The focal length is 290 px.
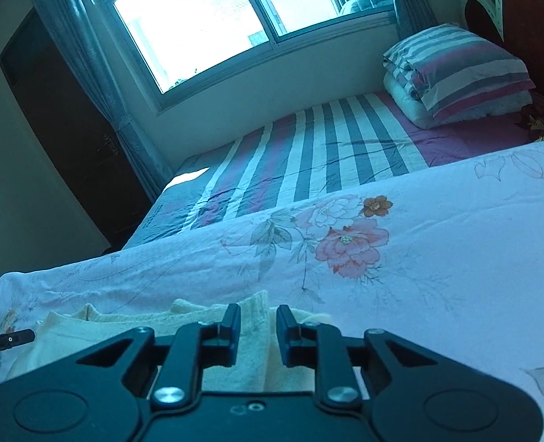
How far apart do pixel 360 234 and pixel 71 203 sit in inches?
109.32

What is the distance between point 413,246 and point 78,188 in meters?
2.70

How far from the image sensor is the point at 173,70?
1708 millimetres

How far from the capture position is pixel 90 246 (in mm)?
2352

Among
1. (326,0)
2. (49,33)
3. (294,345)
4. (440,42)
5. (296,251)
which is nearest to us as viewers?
(294,345)

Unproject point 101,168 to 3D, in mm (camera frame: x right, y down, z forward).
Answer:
(-1350, -443, 2039)

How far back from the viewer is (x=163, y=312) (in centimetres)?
25.4

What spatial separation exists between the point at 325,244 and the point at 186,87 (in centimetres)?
178.4

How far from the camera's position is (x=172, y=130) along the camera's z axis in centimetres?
182.7

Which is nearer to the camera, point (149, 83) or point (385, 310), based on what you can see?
point (385, 310)

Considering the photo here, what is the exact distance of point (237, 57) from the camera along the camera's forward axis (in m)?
1.55

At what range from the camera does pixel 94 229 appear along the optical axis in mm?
2424

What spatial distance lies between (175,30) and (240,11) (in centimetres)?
44.3

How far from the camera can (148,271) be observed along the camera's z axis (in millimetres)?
319

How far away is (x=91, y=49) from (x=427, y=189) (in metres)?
2.02

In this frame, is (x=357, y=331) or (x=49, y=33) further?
(x=49, y=33)

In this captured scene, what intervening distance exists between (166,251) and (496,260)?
1.117 feet

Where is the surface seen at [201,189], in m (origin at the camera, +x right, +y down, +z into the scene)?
(-0.324, -0.149, 1.330)

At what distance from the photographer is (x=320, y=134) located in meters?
1.27

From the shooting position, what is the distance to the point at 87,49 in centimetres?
135.8

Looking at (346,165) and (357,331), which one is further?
(346,165)

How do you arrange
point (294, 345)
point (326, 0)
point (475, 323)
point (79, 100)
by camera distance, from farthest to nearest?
point (326, 0), point (79, 100), point (475, 323), point (294, 345)

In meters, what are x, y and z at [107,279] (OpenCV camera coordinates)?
(-0.228, 0.078, 0.357)
